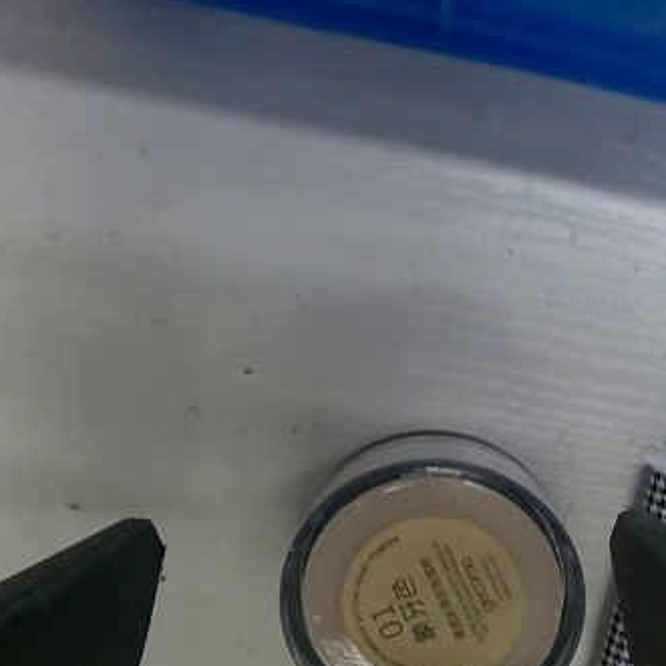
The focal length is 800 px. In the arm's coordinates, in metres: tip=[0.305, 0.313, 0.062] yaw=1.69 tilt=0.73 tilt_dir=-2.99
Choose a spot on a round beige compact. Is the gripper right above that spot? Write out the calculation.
Round beige compact: pixel (433, 578)
Where the gripper would land: (387, 519)
Gap right in the picture ≈ 0.010 m
Gap up in the picture ≈ -0.012 m
Picture right, in the arm's axes = (cos(yaw), sin(yaw)) = (cos(1.69), sin(1.69)) = (-0.119, 0.993)
Picture up, in the arm's axes = (-sin(yaw), cos(yaw)) = (-0.993, -0.119)
Move = gap right · picture right + gap up · picture up = 0.010 · (-0.119, 0.993) + (-0.012) · (-0.993, -0.119) = (0.011, 0.011) m
Goal = tip + move = (0.305, 0.313) + (0.011, 0.011) = (0.316, 0.324) m
Distance to move = √(0.011² + 0.011²) = 0.016 m
Lined up (within 0.02 m)? 0.016 < 0.02, so yes
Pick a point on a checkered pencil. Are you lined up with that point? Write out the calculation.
Checkered pencil: pixel (664, 491)
Where the gripper would land: (387, 519)
Gap right in the picture ≈ 0.061 m
Gap up in the picture ≈ 0.001 m
Picture right, in the arm's axes = (cos(yaw), sin(yaw)) = (cos(1.69), sin(1.69)) = (-0.119, 0.993)
Picture up, in the arm's axes = (-sin(yaw), cos(yaw)) = (-0.993, -0.119)
Move = gap right · picture right + gap up · picture up = 0.061 · (-0.119, 0.993) + 0.001 · (-0.993, -0.119) = (-0.008, 0.060) m
Goal = tip + move = (0.305, 0.313) + (-0.008, 0.060) = (0.297, 0.373) m
Distance to move = √((-0.008)² + 0.060²) = 0.061 m
Lined up (within 0.02 m)? 0.061 ≥ 0.02, so no
